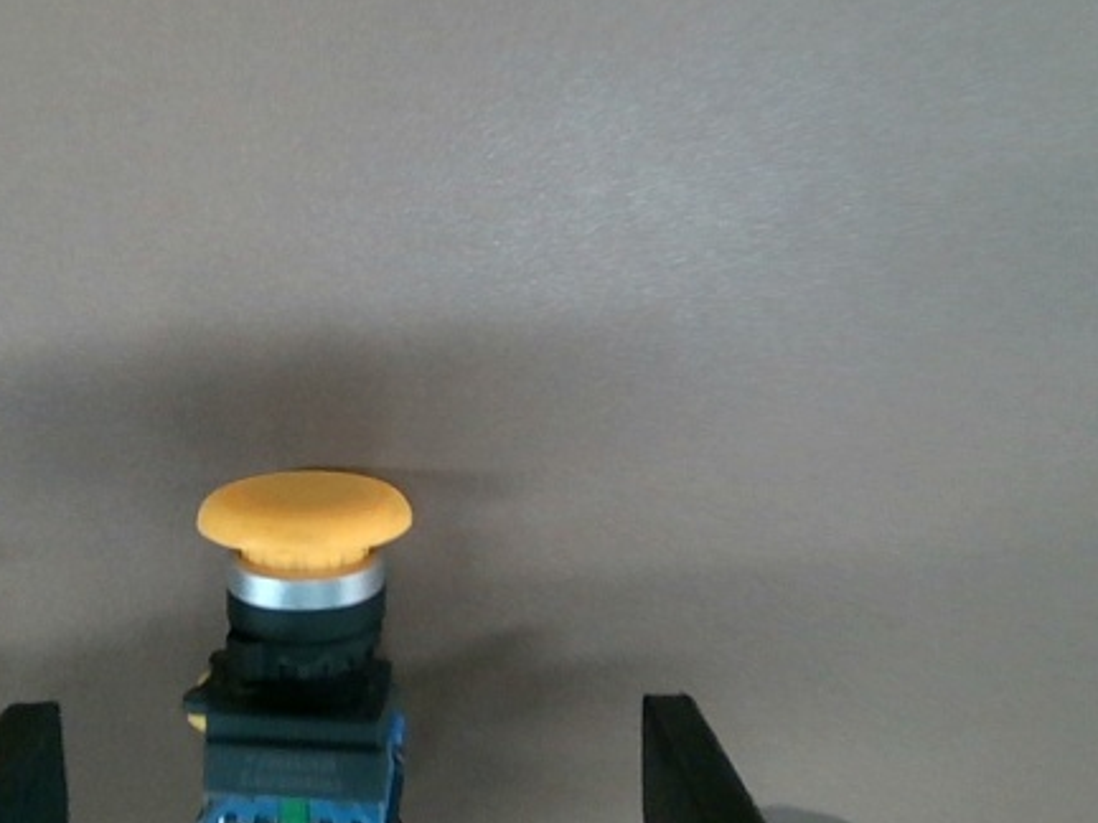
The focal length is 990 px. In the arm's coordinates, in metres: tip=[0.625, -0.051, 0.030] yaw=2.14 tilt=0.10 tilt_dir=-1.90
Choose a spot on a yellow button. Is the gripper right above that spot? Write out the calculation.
Yellow button: pixel (303, 687)
Going straight down, the gripper lands at: (366, 672)
Error right in the picture ≈ -0.011 m
Error up in the picture ≈ -0.001 m
Picture right, in the arm's axes = (cos(yaw), sin(yaw)) = (cos(2.14), sin(2.14)) = (-0.539, 0.842)
Picture up, in the arm's axes = (-sin(yaw), cos(yaw)) = (-0.842, -0.539)
Move = error right · picture right + error up · picture up = -0.011 · (-0.539, 0.842) + (-0.001) · (-0.842, -0.539) = (0.007, -0.009) m
New position = tip + move = (0.625, -0.051) + (0.007, -0.009) = (0.632, -0.060) m
Length of the move = √(0.007² + (-0.009)²) = 0.011 m
Lined up (within 0.02 m)? 0.011 < 0.02, so yes
